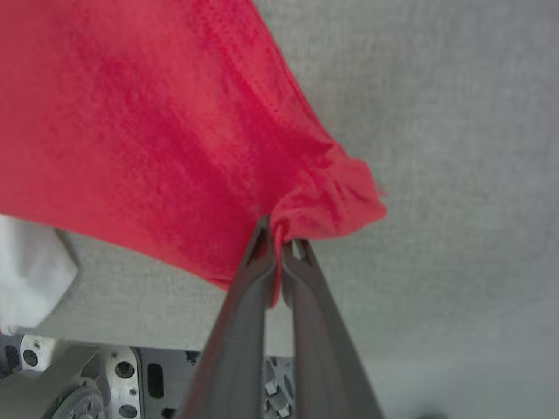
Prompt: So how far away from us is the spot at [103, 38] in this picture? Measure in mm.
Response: 100

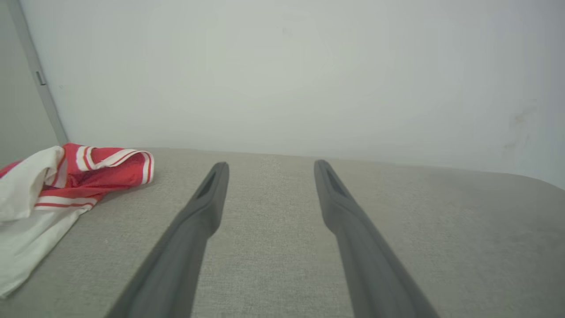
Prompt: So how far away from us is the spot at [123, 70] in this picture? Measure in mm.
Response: 553

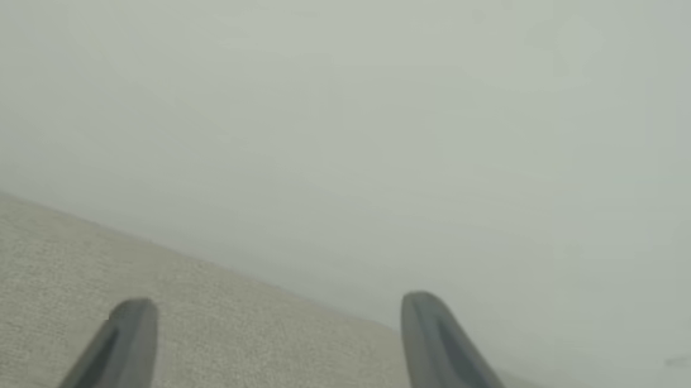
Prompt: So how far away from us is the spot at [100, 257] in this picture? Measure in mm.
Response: 387

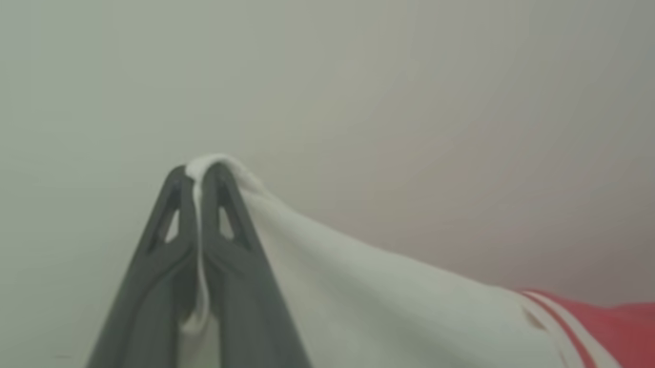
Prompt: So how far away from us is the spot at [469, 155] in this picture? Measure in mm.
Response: 291

